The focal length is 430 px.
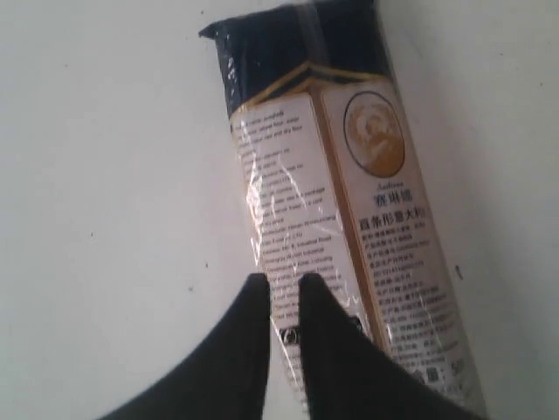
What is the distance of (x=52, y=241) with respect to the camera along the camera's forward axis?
265 mm

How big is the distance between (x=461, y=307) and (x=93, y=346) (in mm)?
208

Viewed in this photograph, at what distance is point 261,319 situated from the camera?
0.100 metres

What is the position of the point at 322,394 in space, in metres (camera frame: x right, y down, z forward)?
(0.008, 0.038, 0.081)

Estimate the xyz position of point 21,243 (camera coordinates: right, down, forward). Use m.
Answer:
(-0.158, 0.032, 0.267)

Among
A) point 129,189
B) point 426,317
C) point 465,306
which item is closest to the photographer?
point 426,317

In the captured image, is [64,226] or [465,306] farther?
[64,226]

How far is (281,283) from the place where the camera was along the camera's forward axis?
0.212 m

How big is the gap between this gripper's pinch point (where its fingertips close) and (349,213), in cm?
9.1

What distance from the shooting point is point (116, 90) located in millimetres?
269

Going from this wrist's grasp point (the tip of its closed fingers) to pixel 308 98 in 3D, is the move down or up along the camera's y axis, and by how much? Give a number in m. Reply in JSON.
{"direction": "up", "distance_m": 0.078}

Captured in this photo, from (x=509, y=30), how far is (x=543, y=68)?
2.8cm

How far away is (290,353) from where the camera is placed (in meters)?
0.212

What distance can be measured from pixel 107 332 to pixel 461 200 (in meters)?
0.215

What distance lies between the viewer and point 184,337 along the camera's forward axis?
249 millimetres

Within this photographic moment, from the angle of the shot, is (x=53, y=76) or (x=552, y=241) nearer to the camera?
(x=552, y=241)

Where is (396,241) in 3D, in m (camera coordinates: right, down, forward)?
(0.055, 0.023, 0.201)

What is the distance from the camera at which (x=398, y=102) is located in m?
0.224

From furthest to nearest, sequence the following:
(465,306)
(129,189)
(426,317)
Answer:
(129,189)
(465,306)
(426,317)

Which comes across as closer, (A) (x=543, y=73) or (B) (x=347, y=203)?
(B) (x=347, y=203)

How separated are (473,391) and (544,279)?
0.071 m

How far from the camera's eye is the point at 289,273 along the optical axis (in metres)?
0.211

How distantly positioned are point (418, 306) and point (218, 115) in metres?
0.153

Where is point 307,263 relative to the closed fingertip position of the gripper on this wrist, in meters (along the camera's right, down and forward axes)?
(0.013, 0.003, 0.088)

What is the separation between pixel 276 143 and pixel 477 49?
0.427 ft

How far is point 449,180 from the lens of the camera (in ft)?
0.775

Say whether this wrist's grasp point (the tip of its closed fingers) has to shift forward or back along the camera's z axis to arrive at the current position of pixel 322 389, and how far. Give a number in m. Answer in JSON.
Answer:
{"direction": "back", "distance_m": 0.038}
